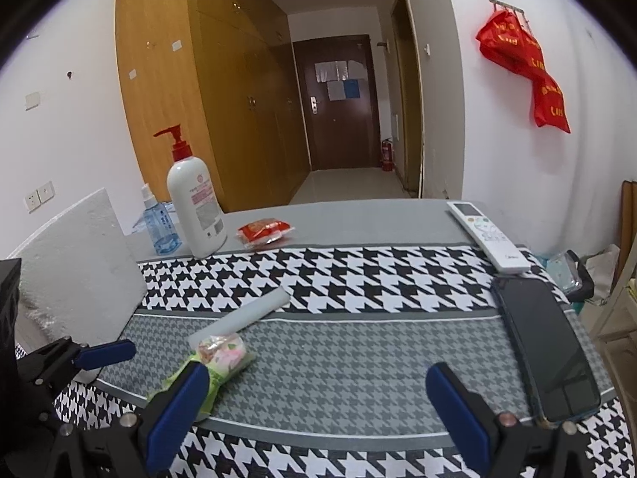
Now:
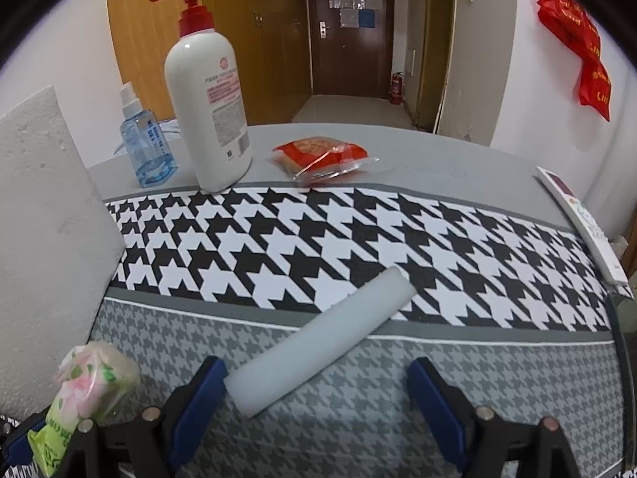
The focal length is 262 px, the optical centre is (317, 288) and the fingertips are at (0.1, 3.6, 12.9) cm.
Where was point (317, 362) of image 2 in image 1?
[230, 329]
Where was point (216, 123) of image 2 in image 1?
[198, 216]
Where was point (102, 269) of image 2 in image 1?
[133, 299]
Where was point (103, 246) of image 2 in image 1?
[134, 286]
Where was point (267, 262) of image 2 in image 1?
[222, 292]
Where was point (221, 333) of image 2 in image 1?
[193, 324]
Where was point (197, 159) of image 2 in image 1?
[189, 238]
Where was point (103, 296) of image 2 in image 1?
[132, 313]
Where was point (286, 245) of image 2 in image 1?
[233, 283]
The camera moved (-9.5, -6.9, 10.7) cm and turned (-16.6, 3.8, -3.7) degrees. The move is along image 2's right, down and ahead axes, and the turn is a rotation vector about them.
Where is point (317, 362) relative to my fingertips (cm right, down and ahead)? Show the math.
Match in image 1: (230, 329)
Lens distortion: small
Without the rotation = (230, 329) rotated by (16.6, -3.8, 3.7) degrees = (210, 246)
Shift in y = 246 - 362 = -116 px
Pixels from centre = 246 - 288 = -42 px
Depth = (focal length · move down - pixels from centre · move ahead) / shift = (262 · (-6.9) - (-42) · 10.7) / (-116) = (-1807.8 - (-449.4)) / (-116) = -1358.4 / (-116) = 11.7 cm
Right of the camera = (x - centre x) · depth / focal length = (317 - 317) · 11.7 / 262 = 0.0 cm
Down from the camera = (y - centre y) · depth / focal length = (362 - 288) · 11.7 / 262 = 3.3 cm
Offset = (right, down, depth) - fingertips = (0.0, 3.3, 11.7) - (0.1, 3.6, 12.9) = (-0.1, -0.3, -1.2) cm
Would closing now pinch that exact spot? yes
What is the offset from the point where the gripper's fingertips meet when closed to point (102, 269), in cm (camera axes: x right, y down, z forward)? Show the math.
Match in image 1: (133, 299)
Lens distortion: large, but it mostly cancels out here
Without the rotation = (133, 299) rotated by (16.6, -3.8, 3.7) degrees = (100, 206)
Shift in y = 206 - 269 = -63 px
Pixels from centre = 206 - 288 = -82 px
Depth = (focal length · move down - pixels from centre · move ahead) / shift = (262 · (-6.9) - (-82) · 10.7) / (-63) = (-1807.8 - (-877.4)) / (-63) = -930.4 / (-63) = 14.8 cm
Right of the camera ≈ -16.2 cm
Down from the camera ≈ -1.4 cm
Offset = (right, down, depth) - fingertips = (-16.2, -1.4, 14.8) - (0.1, 3.6, 12.9) = (-16.3, -5.0, 1.9) cm
Would closing now pinch that exact spot? no
